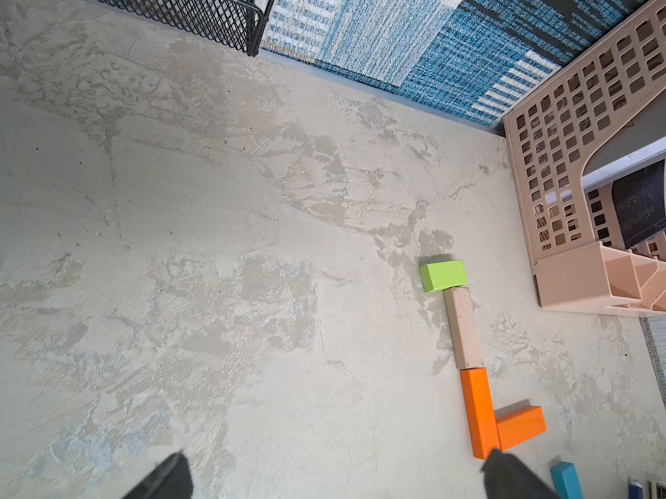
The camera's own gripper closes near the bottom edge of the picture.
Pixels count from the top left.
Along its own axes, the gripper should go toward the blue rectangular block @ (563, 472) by 0.26 m right and 0.29 m down.
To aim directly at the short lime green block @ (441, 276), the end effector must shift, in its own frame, down.
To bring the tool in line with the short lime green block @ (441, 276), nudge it right.
